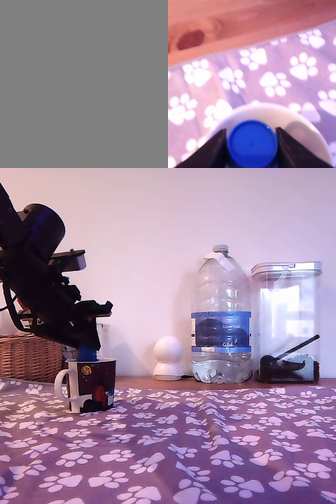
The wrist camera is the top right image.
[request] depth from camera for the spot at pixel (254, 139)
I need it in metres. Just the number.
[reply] 0.116
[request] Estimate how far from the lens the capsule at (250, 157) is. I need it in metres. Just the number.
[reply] 0.111
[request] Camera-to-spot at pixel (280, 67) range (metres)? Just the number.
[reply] 0.270
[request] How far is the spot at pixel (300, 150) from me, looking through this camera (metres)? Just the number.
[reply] 0.103
